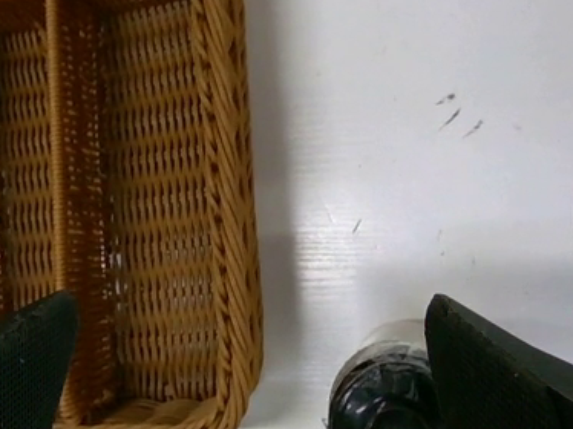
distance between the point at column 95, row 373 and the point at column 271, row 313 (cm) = 11.0
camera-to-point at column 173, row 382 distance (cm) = 36.2
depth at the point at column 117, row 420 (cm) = 33.0
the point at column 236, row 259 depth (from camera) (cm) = 30.1
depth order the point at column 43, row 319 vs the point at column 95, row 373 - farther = point at column 95, row 373
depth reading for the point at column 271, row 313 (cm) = 35.8
